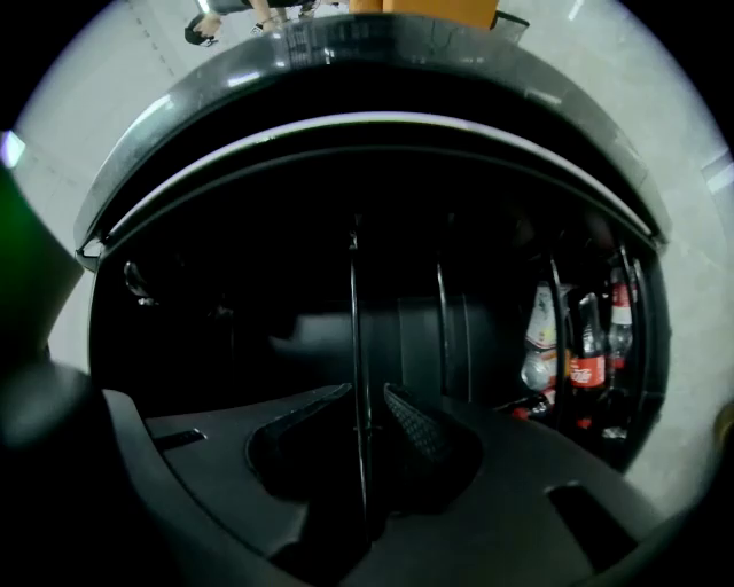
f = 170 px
Question: Estimate the real-world distance between the spot at (413, 364) and the spot at (368, 372).
A: 2 in B: 4 in C: 14 in D: 7 in
Answer: B: 4 in

Question: Measure the spot at (385, 325) to the spot at (423, 369), straight line.
A: 5 in B: 7 in C: 12 in
Answer: A: 5 in

Question: What is the direct line distance between the spot at (391, 315) and the spot at (491, 321)?
A: 6 in B: 9 in
Answer: B: 9 in

Question: I'm checking: the spot at (391, 315) further than 9 in from the camera?
A: Yes B: No
Answer: A: Yes

